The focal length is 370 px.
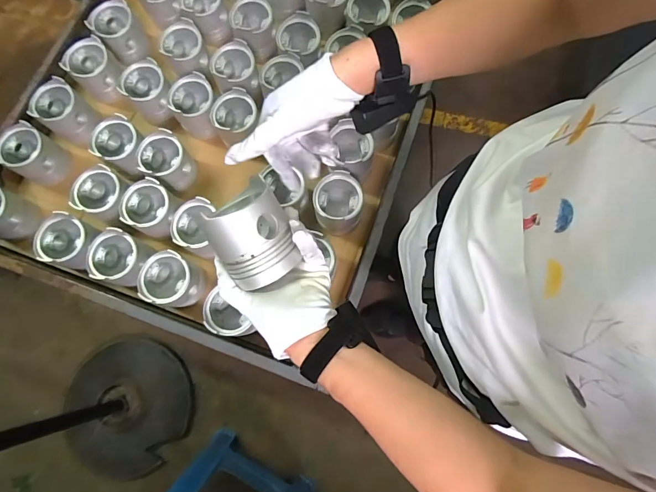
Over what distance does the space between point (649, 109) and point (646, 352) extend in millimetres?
114

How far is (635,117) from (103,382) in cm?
136.8

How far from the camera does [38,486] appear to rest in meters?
1.204

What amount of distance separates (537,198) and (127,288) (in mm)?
662

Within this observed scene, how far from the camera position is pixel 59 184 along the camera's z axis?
72.5 cm

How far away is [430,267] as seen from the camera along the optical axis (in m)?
0.381

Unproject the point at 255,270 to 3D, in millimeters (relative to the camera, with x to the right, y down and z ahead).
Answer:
(-75, 25, 382)

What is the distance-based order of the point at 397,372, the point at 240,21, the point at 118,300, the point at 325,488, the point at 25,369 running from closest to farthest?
the point at 397,372 < the point at 118,300 < the point at 240,21 < the point at 325,488 < the point at 25,369

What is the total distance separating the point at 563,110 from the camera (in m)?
0.352

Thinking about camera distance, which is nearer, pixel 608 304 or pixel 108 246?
pixel 608 304

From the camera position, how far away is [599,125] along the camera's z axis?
20.0 centimetres

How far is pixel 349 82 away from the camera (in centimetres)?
36.3

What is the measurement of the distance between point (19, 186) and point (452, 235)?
807mm

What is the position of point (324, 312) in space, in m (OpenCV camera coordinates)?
(-0.004, 0.067, 0.376)

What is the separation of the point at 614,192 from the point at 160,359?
1.283 meters

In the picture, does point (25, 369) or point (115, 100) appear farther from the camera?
point (25, 369)

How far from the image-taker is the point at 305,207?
67.2 cm

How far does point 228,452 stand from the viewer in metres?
1.070

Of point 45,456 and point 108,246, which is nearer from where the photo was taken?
point 108,246

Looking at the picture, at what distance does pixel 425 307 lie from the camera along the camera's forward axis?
1.248 feet

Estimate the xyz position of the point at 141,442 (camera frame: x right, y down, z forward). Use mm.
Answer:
(-579, 612, 1158)

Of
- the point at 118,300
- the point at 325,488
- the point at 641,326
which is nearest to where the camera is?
the point at 641,326

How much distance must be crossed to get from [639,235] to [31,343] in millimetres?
1668
